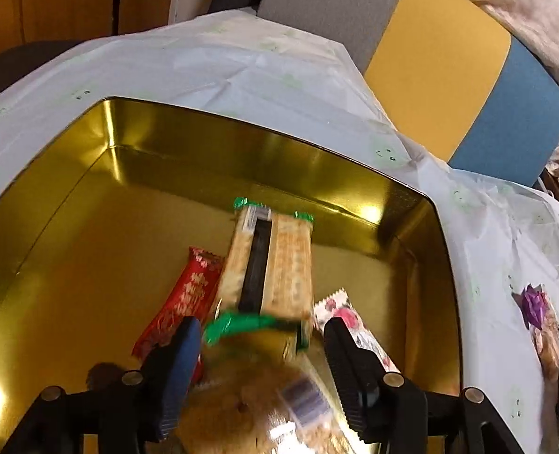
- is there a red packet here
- Yep
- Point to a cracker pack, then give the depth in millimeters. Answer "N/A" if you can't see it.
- column 268, row 265, 144 mm
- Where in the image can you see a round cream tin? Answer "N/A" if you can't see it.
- N/A
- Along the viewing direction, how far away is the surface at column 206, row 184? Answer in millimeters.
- 212 mm
